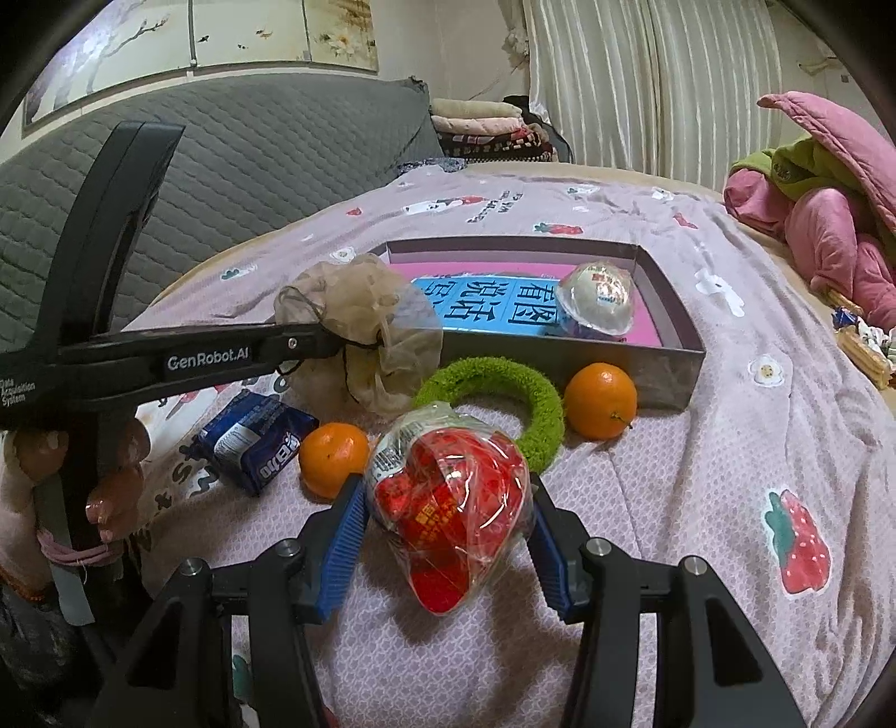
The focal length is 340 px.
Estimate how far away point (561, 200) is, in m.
0.59
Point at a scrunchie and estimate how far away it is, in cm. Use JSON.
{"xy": [364, 314], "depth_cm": 17.0}
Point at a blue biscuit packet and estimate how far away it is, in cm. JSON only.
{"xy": [252, 443], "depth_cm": 16.6}
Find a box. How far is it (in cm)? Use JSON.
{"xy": [661, 364], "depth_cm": 15.4}
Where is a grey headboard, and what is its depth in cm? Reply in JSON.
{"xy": [224, 168], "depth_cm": 60.3}
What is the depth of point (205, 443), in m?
0.16
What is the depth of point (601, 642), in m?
0.04
